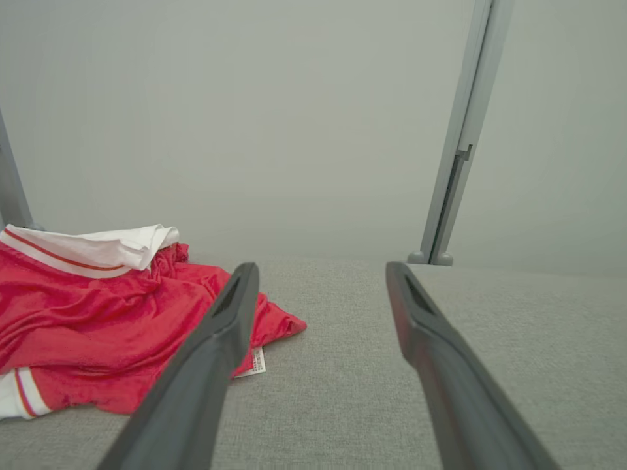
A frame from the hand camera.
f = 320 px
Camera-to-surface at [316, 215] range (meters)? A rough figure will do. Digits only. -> 0.75
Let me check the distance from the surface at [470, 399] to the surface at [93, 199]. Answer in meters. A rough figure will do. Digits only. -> 0.89
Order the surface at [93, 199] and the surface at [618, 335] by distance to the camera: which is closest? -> surface at [618, 335]
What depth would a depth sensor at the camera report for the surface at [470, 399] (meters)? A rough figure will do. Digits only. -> 0.06
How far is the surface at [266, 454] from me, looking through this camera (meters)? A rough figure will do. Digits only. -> 0.20
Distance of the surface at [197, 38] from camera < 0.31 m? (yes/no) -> No.
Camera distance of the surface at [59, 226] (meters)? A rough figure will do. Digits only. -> 0.79
